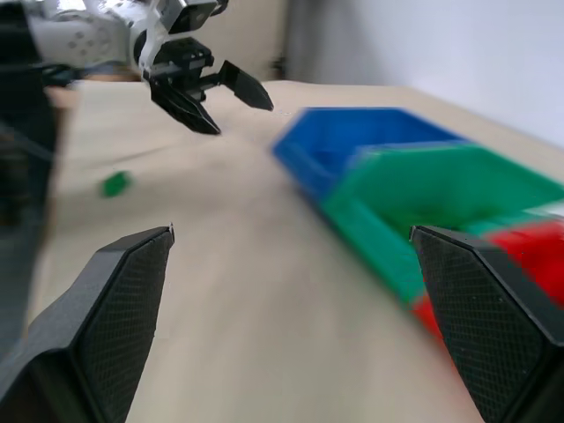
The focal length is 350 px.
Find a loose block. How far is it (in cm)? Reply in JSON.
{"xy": [115, 184], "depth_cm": 32.6}
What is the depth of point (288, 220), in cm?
32.4
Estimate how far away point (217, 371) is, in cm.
19.2
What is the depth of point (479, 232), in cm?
20.9
